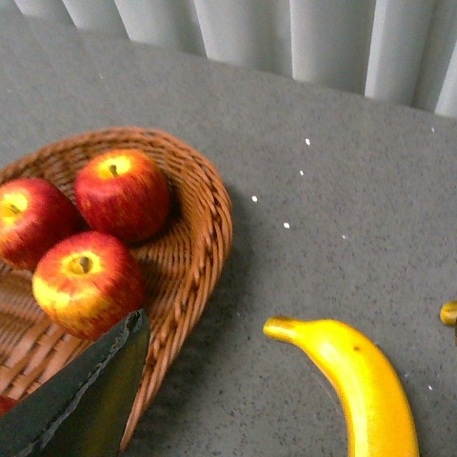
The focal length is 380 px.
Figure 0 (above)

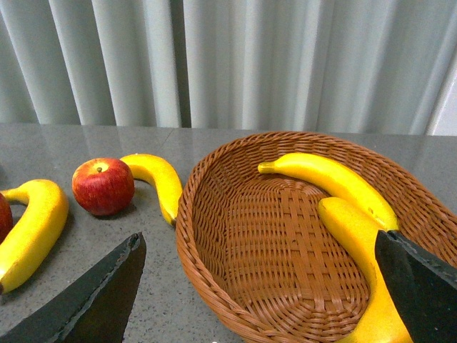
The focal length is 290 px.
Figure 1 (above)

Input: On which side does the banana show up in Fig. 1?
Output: left
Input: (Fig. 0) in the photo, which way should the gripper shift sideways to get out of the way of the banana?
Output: left
